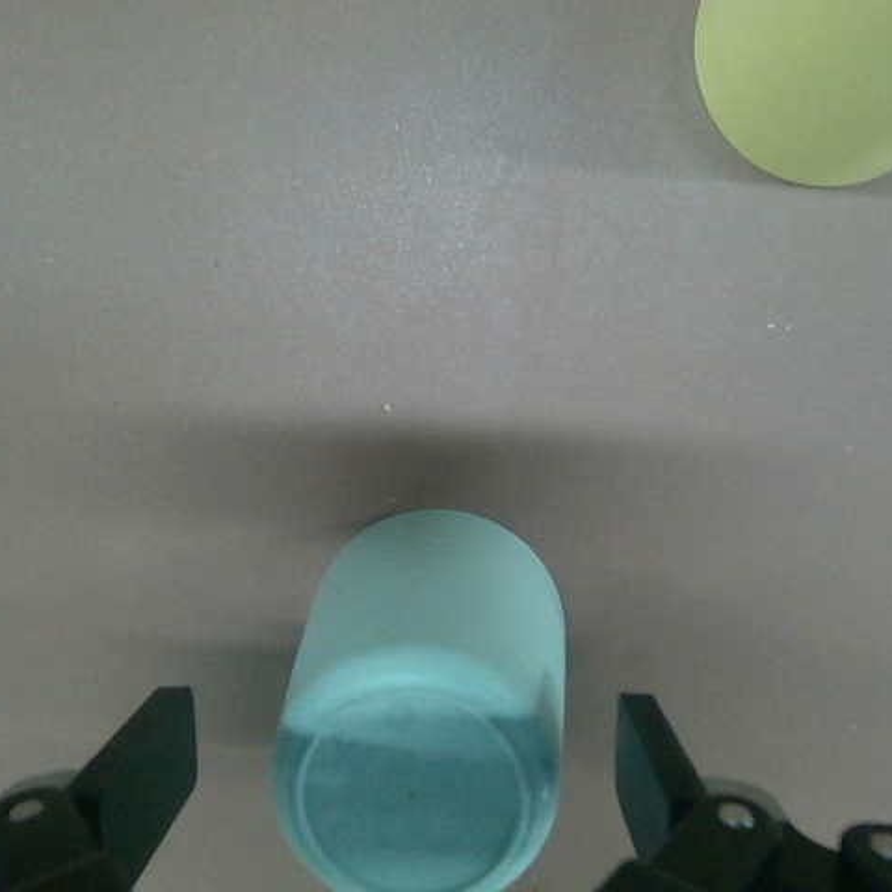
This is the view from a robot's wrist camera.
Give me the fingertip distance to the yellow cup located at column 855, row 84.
6.5 inches
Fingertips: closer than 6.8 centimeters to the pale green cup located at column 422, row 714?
yes
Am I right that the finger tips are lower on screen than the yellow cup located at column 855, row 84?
yes
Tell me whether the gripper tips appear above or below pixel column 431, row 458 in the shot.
below
